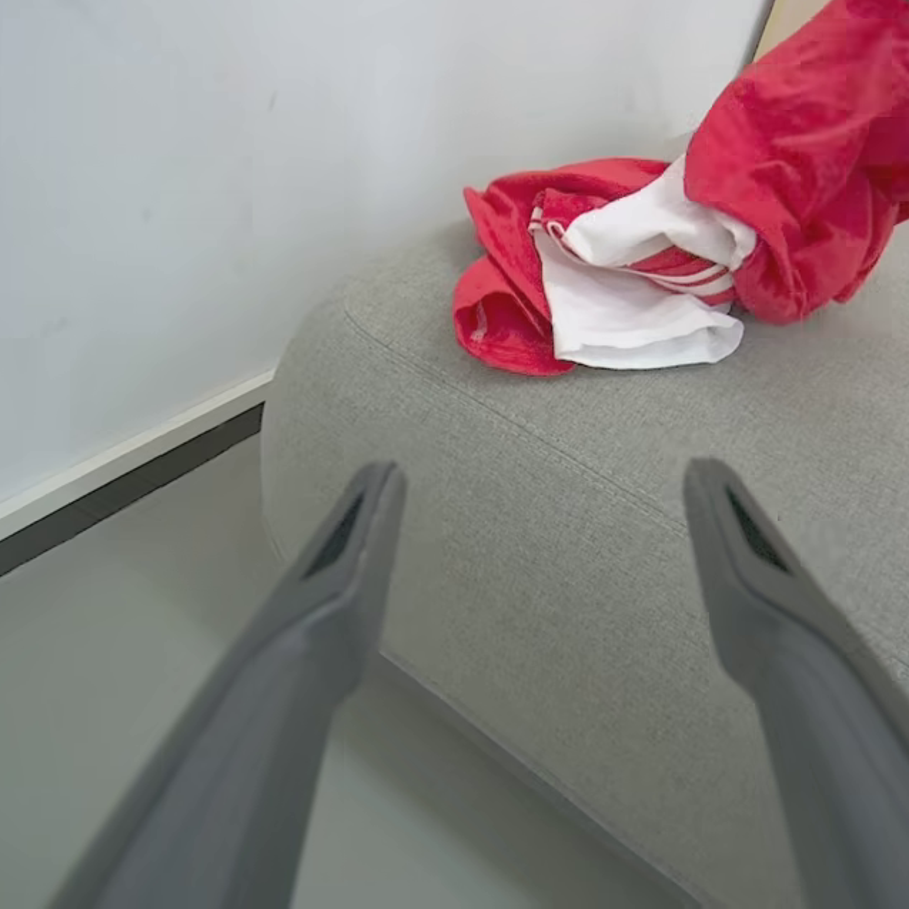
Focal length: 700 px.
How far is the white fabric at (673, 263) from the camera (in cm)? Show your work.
Real span ~ 12.1 cm
Opposite edges: (545, 287), (753, 249)
Span in the image = sqrt((753 - 545)**2 + (287 - 249)**2) = 211 px
Distance = focal length * real span / span in the image = 700 * 12.1 / 211 = 40.1 cm
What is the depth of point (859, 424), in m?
0.390
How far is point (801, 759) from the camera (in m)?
0.070
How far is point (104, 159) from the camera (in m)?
0.497
